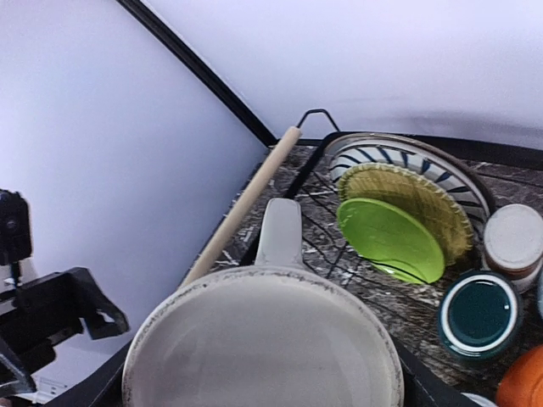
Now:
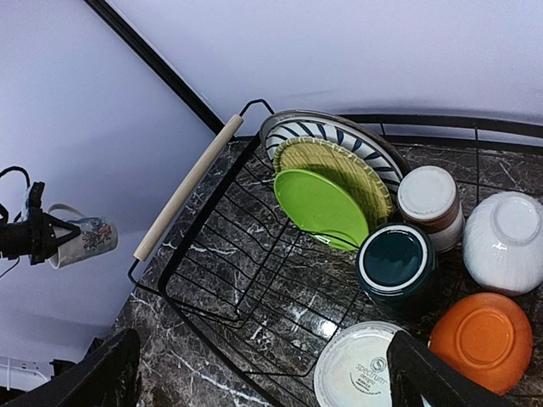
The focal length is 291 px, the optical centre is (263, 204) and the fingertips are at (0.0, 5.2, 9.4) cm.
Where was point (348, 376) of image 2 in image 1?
out of view
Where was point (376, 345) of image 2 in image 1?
out of view
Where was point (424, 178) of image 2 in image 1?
[514, 221]
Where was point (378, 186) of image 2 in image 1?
[463, 225]
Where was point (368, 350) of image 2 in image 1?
out of view
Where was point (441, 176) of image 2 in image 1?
[532, 219]
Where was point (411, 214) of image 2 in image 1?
[499, 261]
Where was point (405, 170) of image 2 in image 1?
[492, 206]
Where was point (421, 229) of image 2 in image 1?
[508, 279]
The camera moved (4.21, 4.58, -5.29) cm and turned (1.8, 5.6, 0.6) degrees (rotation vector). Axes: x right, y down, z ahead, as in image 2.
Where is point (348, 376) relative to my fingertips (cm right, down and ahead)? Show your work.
Same point in image 1: out of view, so can't triangulate
Depth ~ 18.5 cm
Right of the camera ~ 6.3 cm
Down from the camera ~ 12.8 cm
From the fingertips = (right, down, depth) - fingertips = (6.3, 12.8, 18.5) - (0.0, 5.2, 9.4) = (6.3, 7.6, 9.1) cm
Would closing now pinch that exact spot? no
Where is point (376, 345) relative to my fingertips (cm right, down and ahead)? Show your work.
Same point in image 1: out of view, so can't triangulate
Depth ~ 18.8 cm
Right of the camera ~ 8.4 cm
Down from the camera ~ 10.5 cm
From the fingertips = (right, down, depth) - fingertips = (8.4, 10.5, 18.8) - (0.0, 5.2, 9.4) = (8.4, 5.3, 9.4) cm
Would closing now pinch that exact spot? no
